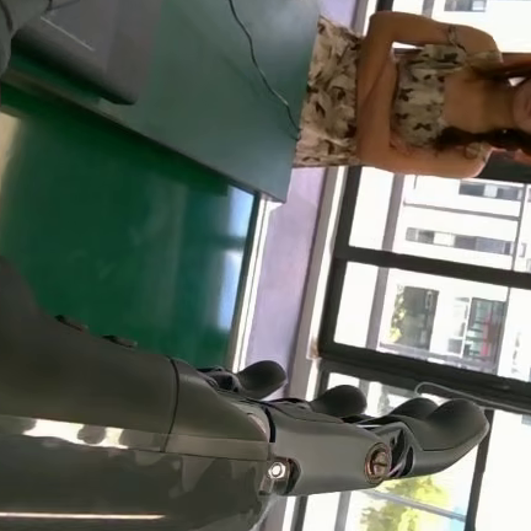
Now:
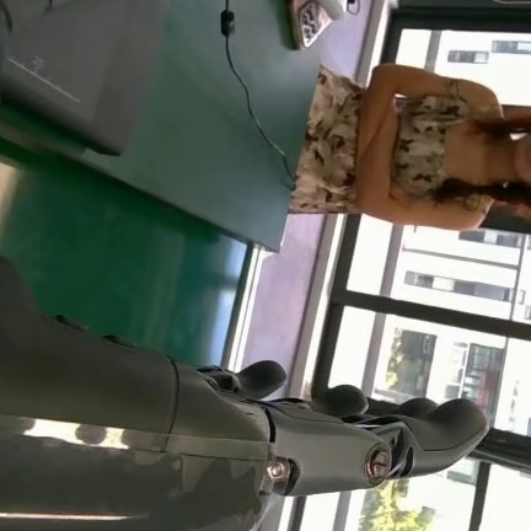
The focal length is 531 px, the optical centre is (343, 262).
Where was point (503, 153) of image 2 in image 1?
[502, 100]
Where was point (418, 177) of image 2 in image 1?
[418, 126]
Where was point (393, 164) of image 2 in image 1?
[393, 113]
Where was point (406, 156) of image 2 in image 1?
[405, 106]
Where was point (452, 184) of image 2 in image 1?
[452, 133]
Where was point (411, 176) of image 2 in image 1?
[411, 125]
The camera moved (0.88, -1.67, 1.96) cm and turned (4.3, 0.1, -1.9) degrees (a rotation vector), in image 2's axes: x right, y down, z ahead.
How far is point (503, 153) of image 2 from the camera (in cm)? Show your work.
Same point in image 1: (502, 100)
Lens distortion: small
Without the rotation = (502, 100) rotated by (-4.3, -0.1, 1.9) degrees = (502, 148)
Shift in y = 148 − 153 = -5 px, too small to triangulate
Depth ≈ 107.5 cm
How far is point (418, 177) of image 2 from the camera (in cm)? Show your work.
Same point in image 1: (418, 126)
Lens distortion: small
Without the rotation = (418, 126) rotated by (-4.3, -0.1, 1.9) degrees = (420, 170)
Shift in y = 170 − 177 = -7 px, too small to triangulate
Depth ≈ 113.2 cm
